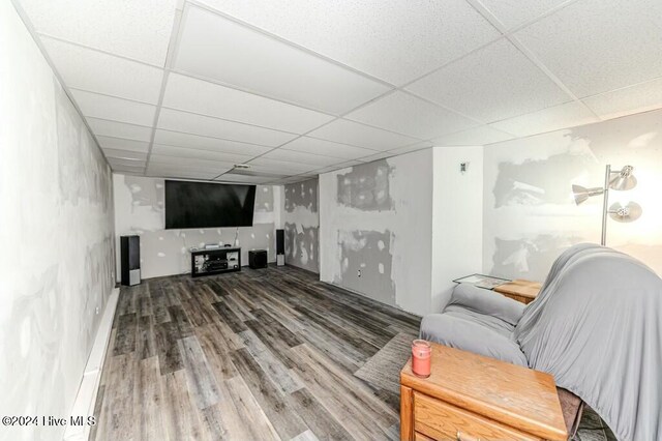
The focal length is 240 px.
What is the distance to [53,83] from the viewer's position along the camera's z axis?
1499 mm

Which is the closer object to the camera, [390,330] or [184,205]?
[390,330]

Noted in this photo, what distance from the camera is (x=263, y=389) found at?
6.72 ft

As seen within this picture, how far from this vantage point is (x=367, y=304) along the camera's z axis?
396cm

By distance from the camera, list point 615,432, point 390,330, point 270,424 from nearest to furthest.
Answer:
1. point 615,432
2. point 270,424
3. point 390,330

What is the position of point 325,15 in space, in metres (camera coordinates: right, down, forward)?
(-0.02, -0.90, 1.07)

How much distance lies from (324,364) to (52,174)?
2513mm

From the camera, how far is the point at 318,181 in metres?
6.05

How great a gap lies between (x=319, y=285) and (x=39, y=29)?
183 inches

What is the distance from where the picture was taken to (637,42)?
127cm

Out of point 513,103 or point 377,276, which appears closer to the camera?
point 513,103

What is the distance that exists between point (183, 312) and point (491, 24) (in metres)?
4.52

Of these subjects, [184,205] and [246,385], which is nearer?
[246,385]

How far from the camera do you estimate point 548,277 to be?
1874 millimetres

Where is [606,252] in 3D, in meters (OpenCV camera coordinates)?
(1.68, 0.19, 1.49)

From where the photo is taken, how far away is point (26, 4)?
1.00m

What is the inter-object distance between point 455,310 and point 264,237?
229 inches

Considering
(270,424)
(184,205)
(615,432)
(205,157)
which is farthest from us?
(184,205)

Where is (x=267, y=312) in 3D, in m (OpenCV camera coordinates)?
(-0.96, 1.37, 3.67)

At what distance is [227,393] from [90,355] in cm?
149

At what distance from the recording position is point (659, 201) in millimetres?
2174

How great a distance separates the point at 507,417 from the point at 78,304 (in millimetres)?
2920

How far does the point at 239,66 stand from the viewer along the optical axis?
1.44 m
